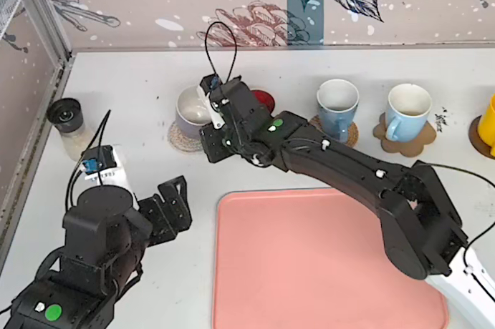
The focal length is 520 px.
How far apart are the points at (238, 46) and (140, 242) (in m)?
0.708
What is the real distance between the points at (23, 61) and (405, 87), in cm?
81.5
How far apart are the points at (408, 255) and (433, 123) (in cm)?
51.6
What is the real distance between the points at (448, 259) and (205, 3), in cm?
77.7
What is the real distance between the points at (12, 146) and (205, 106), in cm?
54.8
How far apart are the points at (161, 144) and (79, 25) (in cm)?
38.6
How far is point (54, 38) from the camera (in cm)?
121.3
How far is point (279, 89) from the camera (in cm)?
117.0
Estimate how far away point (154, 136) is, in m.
1.081
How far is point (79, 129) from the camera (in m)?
0.985
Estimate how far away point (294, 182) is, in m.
0.749
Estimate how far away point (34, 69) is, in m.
1.182
